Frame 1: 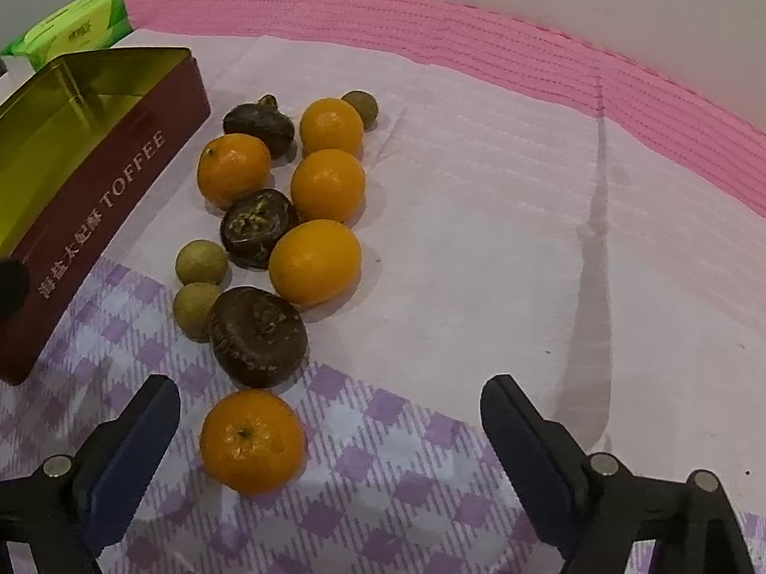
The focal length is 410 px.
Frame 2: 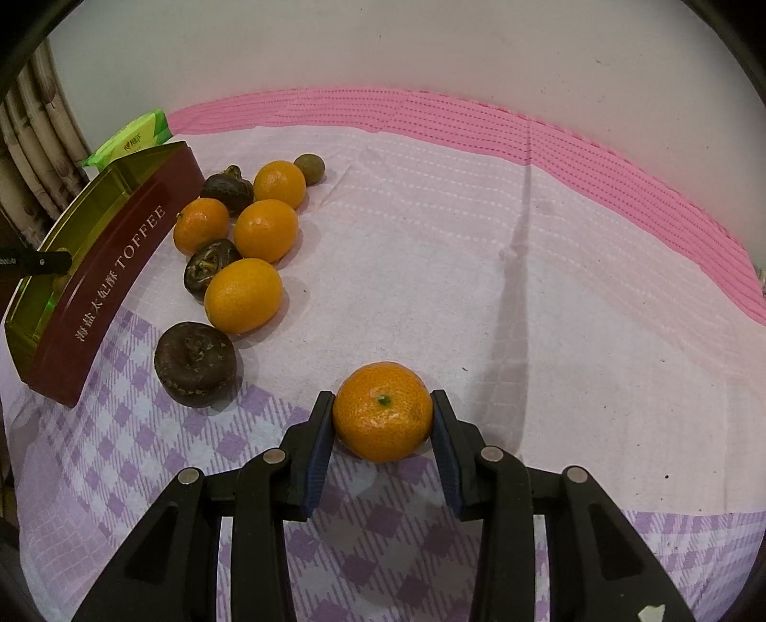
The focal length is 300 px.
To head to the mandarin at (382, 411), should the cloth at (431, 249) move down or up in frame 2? down
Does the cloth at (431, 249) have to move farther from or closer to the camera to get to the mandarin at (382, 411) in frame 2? closer
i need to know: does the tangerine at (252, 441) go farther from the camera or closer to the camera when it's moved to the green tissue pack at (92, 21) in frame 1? farther
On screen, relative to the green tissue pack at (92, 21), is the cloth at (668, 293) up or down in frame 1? down
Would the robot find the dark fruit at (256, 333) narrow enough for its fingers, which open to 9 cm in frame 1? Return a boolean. true
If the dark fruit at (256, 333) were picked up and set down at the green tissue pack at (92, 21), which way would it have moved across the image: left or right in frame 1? left
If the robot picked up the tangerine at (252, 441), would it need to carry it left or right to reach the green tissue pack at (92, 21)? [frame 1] left
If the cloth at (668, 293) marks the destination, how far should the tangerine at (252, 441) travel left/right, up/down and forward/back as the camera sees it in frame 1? right: 21.3 cm, up: 4.5 cm, forward: 4.1 cm
